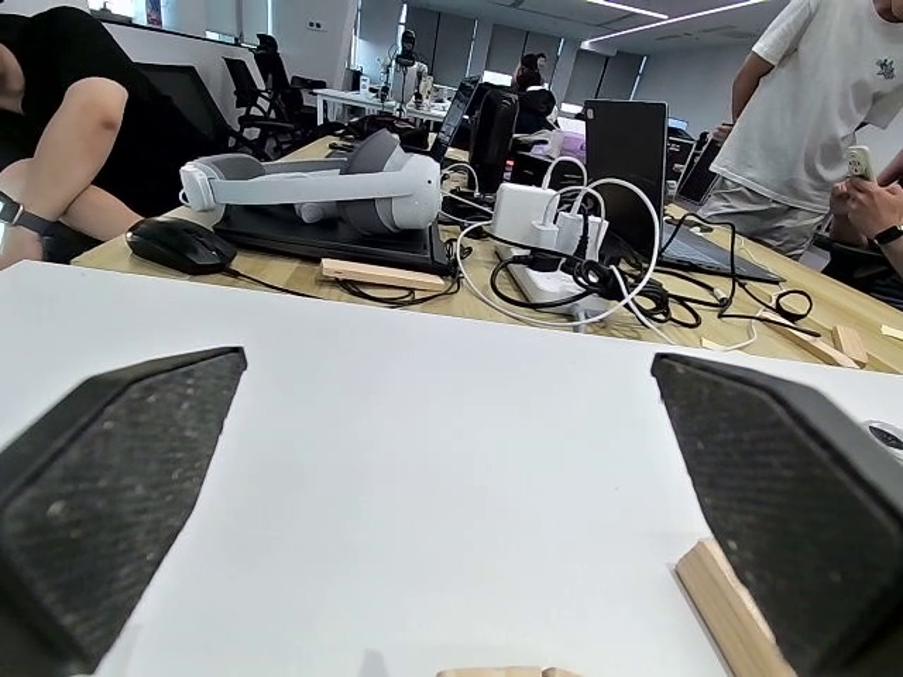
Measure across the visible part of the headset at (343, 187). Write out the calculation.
Physical span: about 28.6 cm
Edges: (190, 208), (439, 175)
Span in the image = sqrt((439 - 190)^2 + (208 - 175)^2) = 251 px
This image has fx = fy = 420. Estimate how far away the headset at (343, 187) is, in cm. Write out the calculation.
Depth = focal length * physical span / span in the image = 420 * 28.6 / 251 = 47.9 cm
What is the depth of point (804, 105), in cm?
120.1
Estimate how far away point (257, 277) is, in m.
0.443
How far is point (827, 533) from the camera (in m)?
0.052
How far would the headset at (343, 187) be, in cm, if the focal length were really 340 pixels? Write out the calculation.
Depth = focal length * physical span / span in the image = 340 * 28.6 / 251 = 38.7 cm
